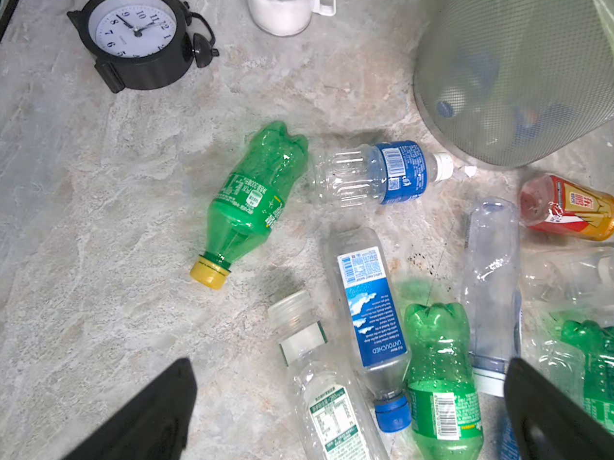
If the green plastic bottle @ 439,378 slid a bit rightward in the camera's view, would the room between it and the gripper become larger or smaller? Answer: Larger.
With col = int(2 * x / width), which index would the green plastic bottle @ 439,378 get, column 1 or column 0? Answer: Column 1.
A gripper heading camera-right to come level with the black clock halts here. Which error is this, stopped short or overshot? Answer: Overshot.
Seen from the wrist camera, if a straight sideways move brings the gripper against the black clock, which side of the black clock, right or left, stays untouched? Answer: Left.
